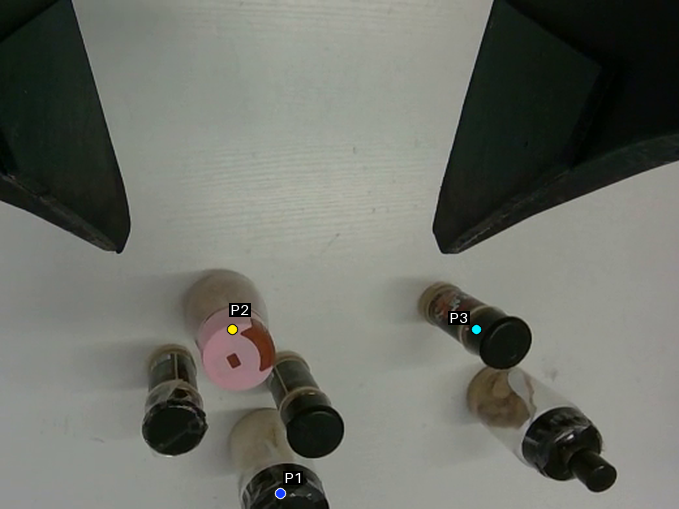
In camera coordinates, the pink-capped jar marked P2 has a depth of 0.316 m.
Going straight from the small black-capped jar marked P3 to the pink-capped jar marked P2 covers 0.180 m.
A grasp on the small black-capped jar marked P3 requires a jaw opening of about 0.036 m.
